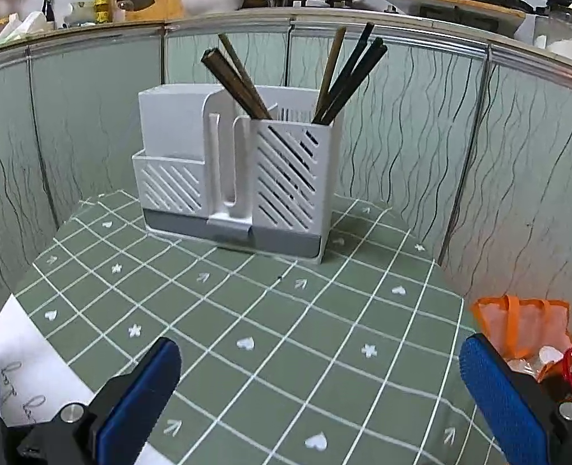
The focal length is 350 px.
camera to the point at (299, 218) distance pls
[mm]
Looks like 370 mm.

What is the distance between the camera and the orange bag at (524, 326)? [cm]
Approximately 57 cm.

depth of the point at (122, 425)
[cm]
Roughly 7 cm from the viewpoint.

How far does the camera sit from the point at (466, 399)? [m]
The point at (466, 399) sits about 0.24 m away.

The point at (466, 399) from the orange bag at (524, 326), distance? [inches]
About 19 in, straight-line.

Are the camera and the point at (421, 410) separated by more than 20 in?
Nope

